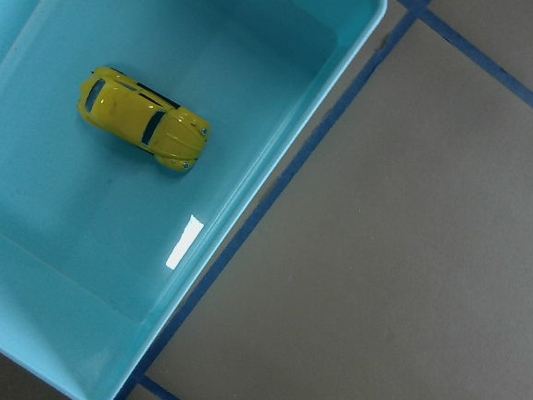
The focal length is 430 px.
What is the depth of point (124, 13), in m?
0.354
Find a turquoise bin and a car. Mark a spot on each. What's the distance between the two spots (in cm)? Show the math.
Turquoise bin: pixel (97, 237), depth ≈ 37.2 cm
Car: pixel (116, 103), depth ≈ 32.1 cm
Gap in the image plane ≈ 11.2 cm
Depth gap = 37.2 − 32.1 = 5.1 cm
Straight-line distance = √(gap in the image plane² + depth gap²) = √(11.2² + 5.1²) = 12.3 cm
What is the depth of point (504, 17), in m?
0.354
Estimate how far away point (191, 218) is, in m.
0.370
